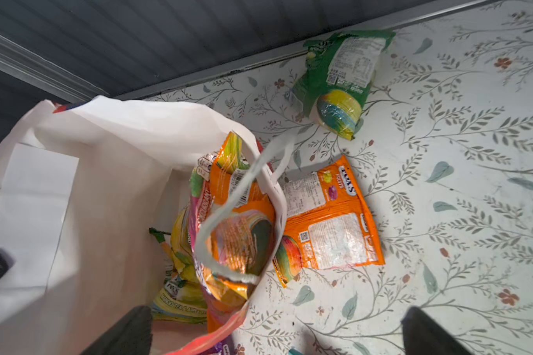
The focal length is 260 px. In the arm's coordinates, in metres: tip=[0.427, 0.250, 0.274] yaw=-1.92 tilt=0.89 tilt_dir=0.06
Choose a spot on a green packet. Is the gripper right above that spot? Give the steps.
Green packet: at (341, 81)
Spot straight below the gripper: (374, 286)
Error right in the picture ≈ -0.010 m
Error up in the picture ≈ 0.239 m
Picture right, in the arm's axes = (cos(yaw), sin(yaw)) = (cos(-1.92), sin(-1.92)) = (-0.342, -0.940)
Picture up, in the arm's axes = (-sin(yaw), cos(yaw)) = (0.940, -0.342)
Move = error right * picture right + error up * picture up = -0.010 * (-0.342, -0.940) + 0.239 * (0.940, -0.342) = (0.228, -0.072) m
New position = tip + move = (0.427, 0.250) + (0.228, -0.072) = (0.655, 0.178) m
Distance to move = sqrt(0.228^2 + (-0.072)^2) = 0.239 m
Lined up (within 0.02 m)? 0.239 >= 0.02, so no
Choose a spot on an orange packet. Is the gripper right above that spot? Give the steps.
Orange packet: at (329, 222)
Spot straight below the gripper: (374, 286)
Error right in the picture ≈ -0.041 m
Error up in the picture ≈ 0.069 m
Picture right, in the arm's axes = (cos(yaw), sin(yaw)) = (cos(-1.92), sin(-1.92)) = (-0.342, -0.940)
Picture up, in the arm's axes = (-sin(yaw), cos(yaw)) = (0.940, -0.342)
Move = error right * picture right + error up * picture up = -0.041 * (-0.342, -0.940) + 0.069 * (0.940, -0.342) = (0.079, 0.015) m
New position = tip + move = (0.427, 0.250) + (0.079, 0.015) = (0.506, 0.265) m
Distance to move = sqrt(0.079^2 + 0.015^2) = 0.080 m
Lined up (within 0.02 m)? 0.080 >= 0.02, so no
